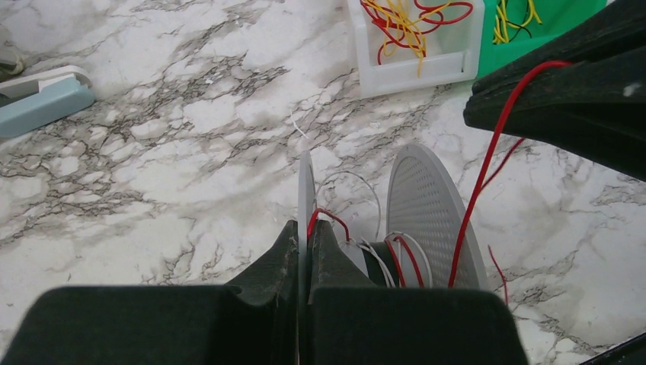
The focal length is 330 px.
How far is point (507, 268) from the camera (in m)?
0.30
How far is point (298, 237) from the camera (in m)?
0.12
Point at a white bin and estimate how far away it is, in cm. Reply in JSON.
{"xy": [449, 64], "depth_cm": 32.4}
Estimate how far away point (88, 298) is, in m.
0.03
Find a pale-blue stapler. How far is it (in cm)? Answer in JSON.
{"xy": [43, 96], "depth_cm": 33.8}
